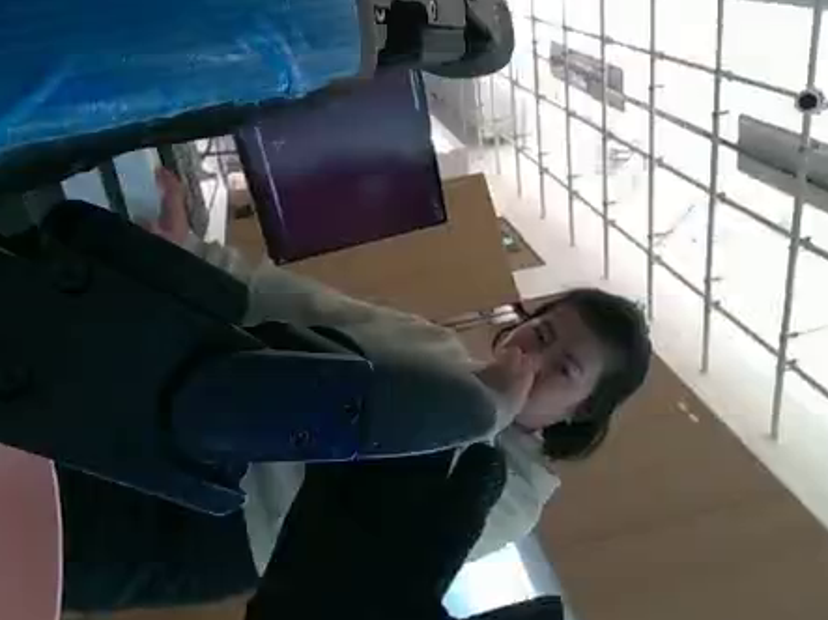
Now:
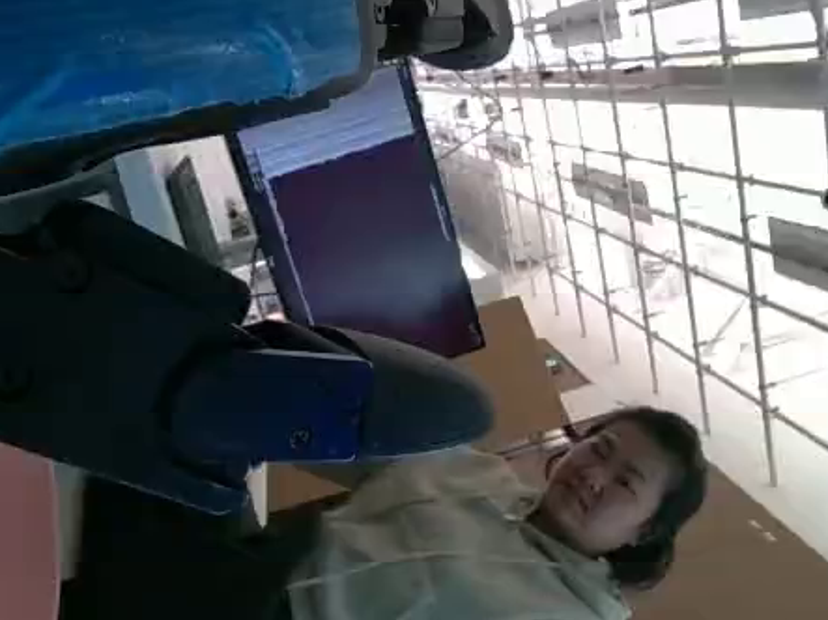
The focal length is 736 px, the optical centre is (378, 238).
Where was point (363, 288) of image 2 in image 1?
[328, 156]
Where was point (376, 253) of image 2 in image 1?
[344, 120]
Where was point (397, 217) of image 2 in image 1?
[368, 84]
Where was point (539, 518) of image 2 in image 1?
hidden
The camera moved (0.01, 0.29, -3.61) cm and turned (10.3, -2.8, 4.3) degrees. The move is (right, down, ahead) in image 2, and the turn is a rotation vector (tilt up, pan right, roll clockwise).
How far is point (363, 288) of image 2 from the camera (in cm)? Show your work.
In image 1: (328, 156)
Lens distortion: small
Without the rotation = (328, 156) rotated by (-10.3, 2.8, -4.3) degrees = (363, 291)
Disparity in y = 291 - 288 = 3 px, too small to triangulate
Estimated depth: about 136.7 cm
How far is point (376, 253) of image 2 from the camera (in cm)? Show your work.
In image 1: (344, 120)
Lens distortion: small
Without the rotation = (344, 120) rotated by (-10.3, 2.8, -4.3) degrees = (377, 255)
Disparity in y = 255 - 253 = 2 px, too small to triangulate
Estimated depth: about 134.9 cm
